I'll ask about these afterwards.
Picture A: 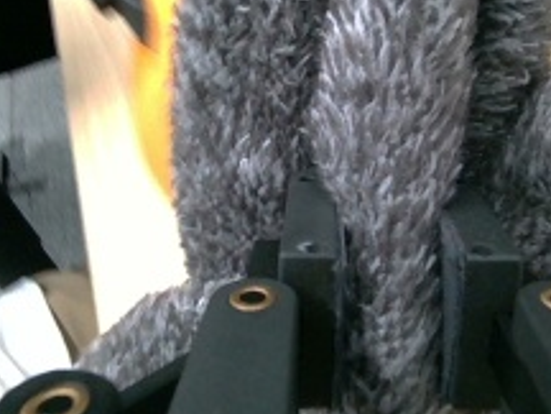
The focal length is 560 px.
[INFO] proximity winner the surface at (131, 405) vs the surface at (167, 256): surface at (131, 405)
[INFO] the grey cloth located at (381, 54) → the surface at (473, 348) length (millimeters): 42
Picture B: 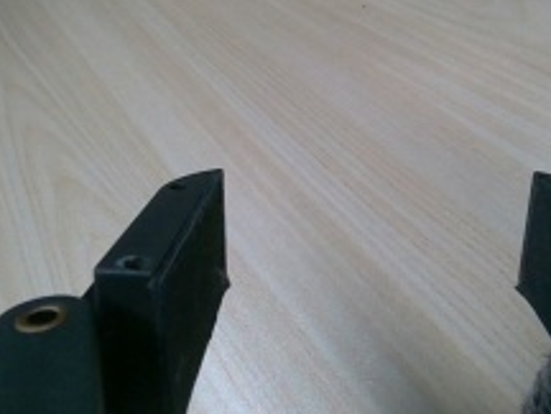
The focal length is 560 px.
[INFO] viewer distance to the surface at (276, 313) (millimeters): 162
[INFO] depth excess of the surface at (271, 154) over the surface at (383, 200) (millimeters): 26
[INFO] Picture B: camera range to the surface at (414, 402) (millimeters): 136
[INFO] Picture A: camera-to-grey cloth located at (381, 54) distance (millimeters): 74
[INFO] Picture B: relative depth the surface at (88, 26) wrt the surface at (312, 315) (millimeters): 123
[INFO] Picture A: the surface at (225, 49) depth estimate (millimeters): 83
